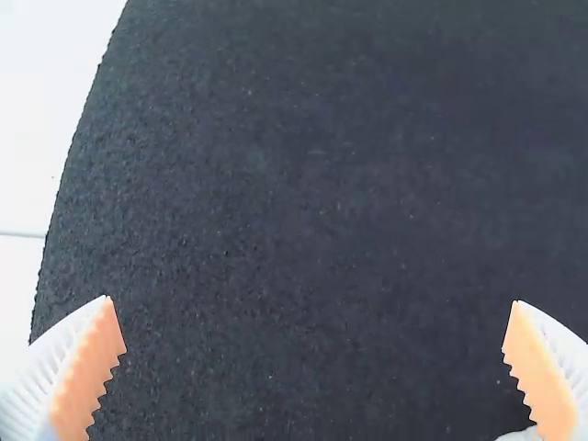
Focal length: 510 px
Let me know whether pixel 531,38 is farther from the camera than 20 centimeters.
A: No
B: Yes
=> B
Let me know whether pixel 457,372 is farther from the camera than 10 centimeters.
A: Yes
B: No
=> A
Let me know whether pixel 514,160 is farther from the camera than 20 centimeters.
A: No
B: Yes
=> B
